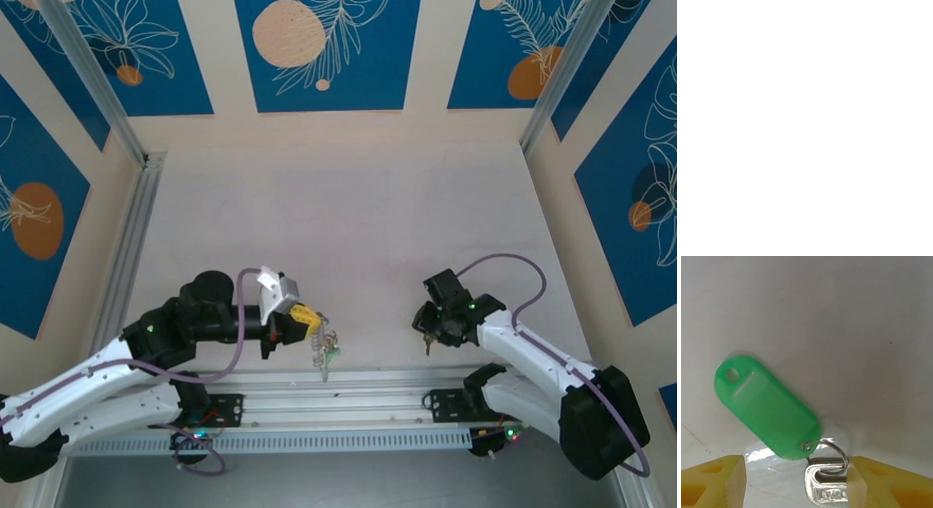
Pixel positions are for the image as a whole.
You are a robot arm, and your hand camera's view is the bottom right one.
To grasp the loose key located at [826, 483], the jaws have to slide right.
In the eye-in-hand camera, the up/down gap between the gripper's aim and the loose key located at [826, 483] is 16 mm down.
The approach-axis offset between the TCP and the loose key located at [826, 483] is 8 mm.
